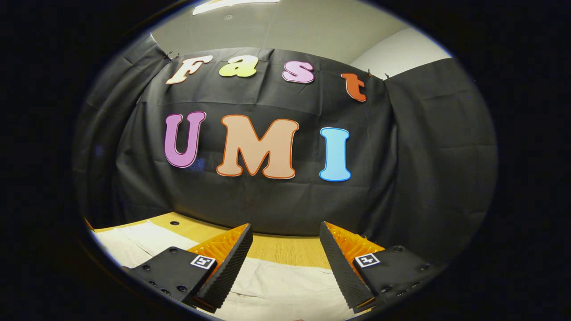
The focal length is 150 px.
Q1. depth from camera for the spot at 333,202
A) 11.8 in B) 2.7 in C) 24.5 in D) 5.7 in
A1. C)

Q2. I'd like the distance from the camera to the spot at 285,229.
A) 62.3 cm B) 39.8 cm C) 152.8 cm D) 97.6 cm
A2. A)

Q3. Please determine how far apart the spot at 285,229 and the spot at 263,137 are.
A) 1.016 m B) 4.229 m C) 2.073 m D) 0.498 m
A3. D)

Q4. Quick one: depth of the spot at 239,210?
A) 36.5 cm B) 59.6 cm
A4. B)

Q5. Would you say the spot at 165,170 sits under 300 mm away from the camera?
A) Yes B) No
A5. B)

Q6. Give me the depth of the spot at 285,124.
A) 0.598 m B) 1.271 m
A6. A)

